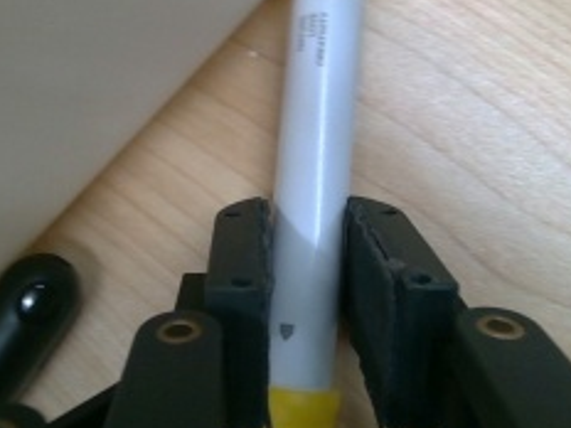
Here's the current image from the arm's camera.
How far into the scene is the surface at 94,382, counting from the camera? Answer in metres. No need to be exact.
0.11
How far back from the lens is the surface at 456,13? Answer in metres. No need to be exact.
0.12
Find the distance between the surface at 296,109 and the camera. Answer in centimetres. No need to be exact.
9
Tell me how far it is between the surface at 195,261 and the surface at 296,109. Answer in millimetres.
41
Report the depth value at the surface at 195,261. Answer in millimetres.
112
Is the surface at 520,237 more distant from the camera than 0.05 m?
Yes.
